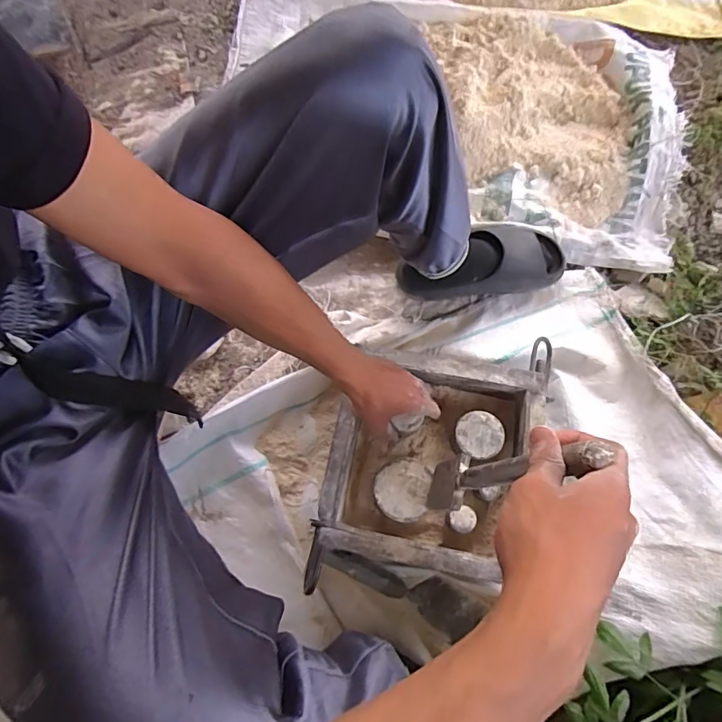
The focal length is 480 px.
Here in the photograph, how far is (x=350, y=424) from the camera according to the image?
587 millimetres

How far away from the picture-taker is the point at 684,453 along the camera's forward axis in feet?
1.926

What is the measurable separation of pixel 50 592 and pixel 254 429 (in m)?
0.422

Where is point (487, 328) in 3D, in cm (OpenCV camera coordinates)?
(19.0, -4.9, 71.8)

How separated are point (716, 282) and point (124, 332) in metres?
0.853

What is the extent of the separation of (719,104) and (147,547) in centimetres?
110.7

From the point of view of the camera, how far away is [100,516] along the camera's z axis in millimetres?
322

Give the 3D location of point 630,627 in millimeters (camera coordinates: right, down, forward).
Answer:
(292, 288, 517)

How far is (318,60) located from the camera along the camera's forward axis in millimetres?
309

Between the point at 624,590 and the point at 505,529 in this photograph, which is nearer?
the point at 505,529

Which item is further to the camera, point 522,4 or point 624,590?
point 522,4

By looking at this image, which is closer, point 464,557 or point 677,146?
point 464,557

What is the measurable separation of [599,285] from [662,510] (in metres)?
0.348

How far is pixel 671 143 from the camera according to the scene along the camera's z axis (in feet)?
2.589

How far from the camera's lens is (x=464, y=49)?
844mm

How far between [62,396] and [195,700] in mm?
250

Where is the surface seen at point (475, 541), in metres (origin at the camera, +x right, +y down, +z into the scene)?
(0.140, 0.222, 0.586)

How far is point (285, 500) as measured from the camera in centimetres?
67.4

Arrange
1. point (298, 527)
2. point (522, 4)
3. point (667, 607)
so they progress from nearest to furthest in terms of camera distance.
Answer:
point (667, 607) < point (298, 527) < point (522, 4)

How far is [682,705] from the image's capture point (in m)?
0.468

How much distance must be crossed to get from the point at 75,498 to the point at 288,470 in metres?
0.374

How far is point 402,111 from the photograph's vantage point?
326 millimetres

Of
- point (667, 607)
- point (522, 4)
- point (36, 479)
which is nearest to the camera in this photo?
point (36, 479)
